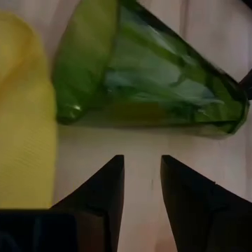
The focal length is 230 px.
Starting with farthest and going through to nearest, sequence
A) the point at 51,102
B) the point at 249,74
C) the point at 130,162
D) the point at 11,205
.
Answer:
1. the point at 249,74
2. the point at 130,162
3. the point at 51,102
4. the point at 11,205

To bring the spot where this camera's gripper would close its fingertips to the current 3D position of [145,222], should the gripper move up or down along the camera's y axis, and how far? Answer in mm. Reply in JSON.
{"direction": "down", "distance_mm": 64}

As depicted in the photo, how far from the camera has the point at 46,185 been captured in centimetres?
14.3

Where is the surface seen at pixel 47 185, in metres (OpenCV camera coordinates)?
(-0.050, 0.038, 0.144)

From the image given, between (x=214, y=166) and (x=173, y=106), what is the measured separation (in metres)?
0.122

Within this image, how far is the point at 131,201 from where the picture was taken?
193 mm

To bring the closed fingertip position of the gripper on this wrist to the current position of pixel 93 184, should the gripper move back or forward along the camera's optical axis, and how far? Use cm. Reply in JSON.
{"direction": "back", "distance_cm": 3.6}

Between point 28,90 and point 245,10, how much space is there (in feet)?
1.302

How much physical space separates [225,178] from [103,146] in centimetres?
16.2

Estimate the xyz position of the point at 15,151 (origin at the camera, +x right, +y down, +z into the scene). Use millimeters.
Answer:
(-63, 14, 127)

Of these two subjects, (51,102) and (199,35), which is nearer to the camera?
(51,102)

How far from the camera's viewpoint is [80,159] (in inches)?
6.94

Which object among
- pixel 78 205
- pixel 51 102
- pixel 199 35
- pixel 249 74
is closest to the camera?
pixel 78 205

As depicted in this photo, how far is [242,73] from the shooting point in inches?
13.09

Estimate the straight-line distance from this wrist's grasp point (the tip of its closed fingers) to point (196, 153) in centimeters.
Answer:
15.3

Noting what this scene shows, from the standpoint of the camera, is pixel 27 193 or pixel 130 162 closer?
pixel 27 193

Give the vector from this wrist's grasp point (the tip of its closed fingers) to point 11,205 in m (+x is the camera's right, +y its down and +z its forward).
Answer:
(-0.073, 0.023, 0.013)

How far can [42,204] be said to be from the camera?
5.47 inches

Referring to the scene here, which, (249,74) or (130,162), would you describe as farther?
(249,74)

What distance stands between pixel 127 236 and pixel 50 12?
0.643ft

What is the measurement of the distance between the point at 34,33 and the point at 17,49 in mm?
15

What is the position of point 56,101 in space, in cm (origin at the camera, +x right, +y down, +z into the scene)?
(-4.7, -1.7, 15.3)

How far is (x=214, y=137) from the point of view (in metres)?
0.268

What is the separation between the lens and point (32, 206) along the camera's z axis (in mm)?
133

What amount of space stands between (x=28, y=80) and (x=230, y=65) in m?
0.285

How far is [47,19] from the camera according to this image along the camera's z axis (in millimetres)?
185

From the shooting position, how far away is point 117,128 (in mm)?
199
